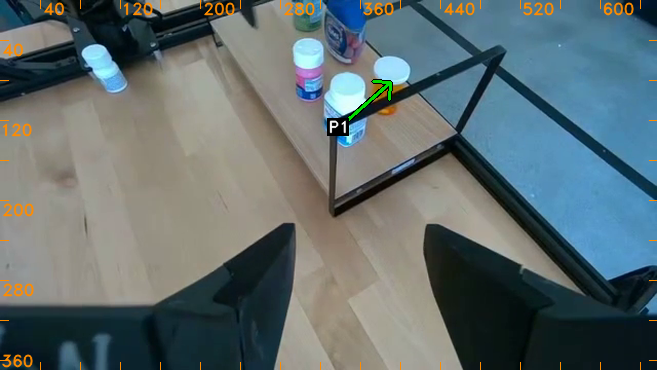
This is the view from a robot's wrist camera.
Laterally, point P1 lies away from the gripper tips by 6.7 centimetres to the right.
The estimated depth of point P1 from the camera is 41.4 centimetres.
